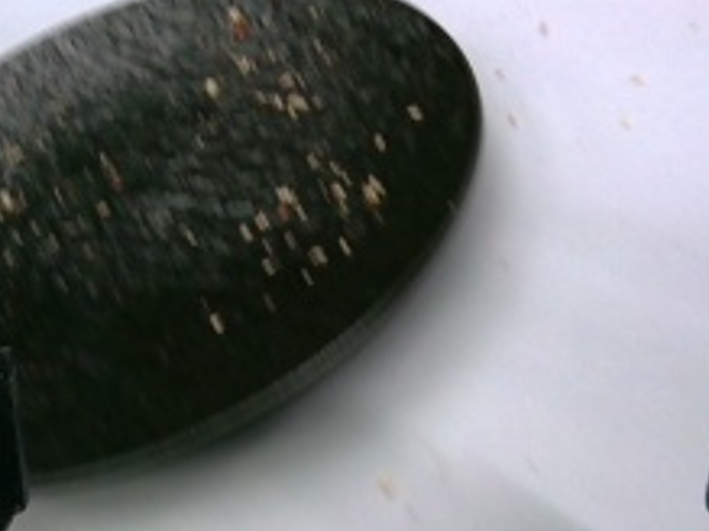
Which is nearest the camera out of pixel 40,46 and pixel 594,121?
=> In the depth comparison of pixel 40,46 and pixel 594,121, the closer one is pixel 594,121.
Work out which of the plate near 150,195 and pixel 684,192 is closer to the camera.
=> The plate near 150,195 and pixel 684,192 differ in depth, and the closer of them is pixel 684,192.
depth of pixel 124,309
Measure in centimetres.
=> From where the picture was taken, pixel 124,309 is about 18.2cm away.
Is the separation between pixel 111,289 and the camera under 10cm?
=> No.
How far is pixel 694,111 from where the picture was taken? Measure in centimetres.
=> The range from the camera to pixel 694,111 is 20.5cm.
